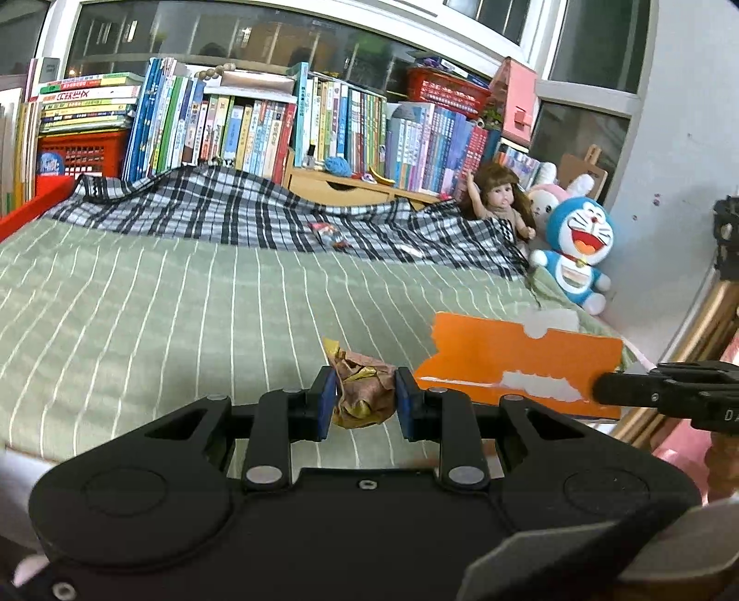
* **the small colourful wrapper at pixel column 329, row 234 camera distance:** 61.4cm
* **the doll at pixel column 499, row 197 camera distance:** 75.0cm
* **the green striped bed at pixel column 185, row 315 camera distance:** 31.6cm
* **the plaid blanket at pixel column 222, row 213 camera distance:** 56.9cm
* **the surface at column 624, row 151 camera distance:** 62.1cm
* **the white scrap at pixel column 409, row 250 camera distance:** 63.5cm
